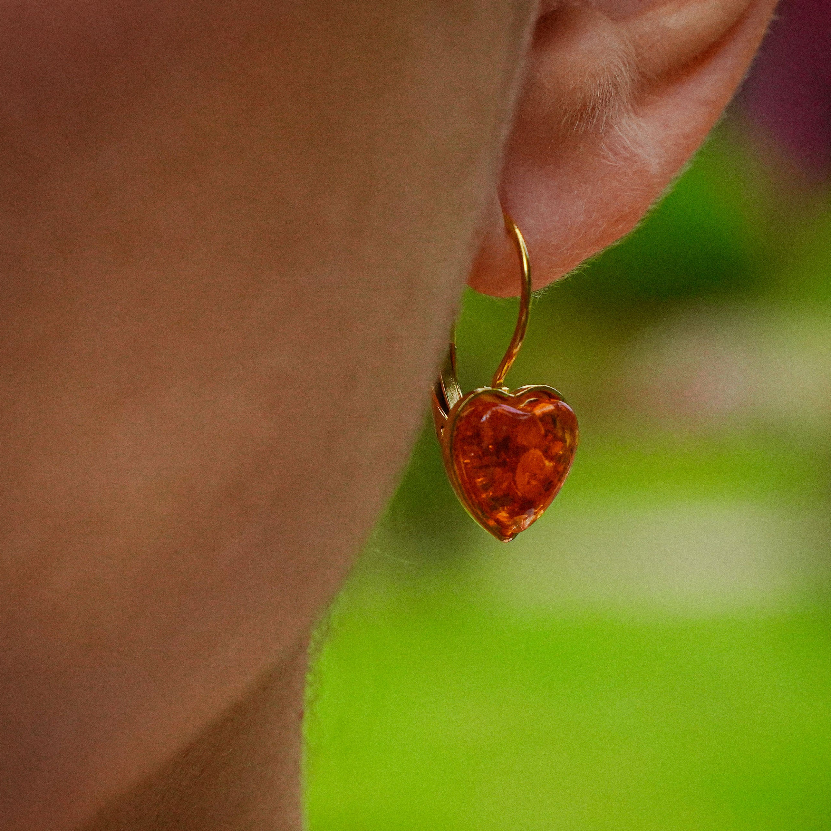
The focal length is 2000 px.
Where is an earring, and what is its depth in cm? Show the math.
Location: (502, 437)
Opposite edges: (506, 215), (506, 541)
Span in the image = 541 - 215 = 326 px
Physical span ≈ 2.4 cm
Distance from the camera = focal length × physical span / span in the image = 2000 × 2.4 / 326 = 14.7 cm
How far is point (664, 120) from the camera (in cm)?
14.9
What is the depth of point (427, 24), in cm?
12.2
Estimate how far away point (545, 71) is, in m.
0.138
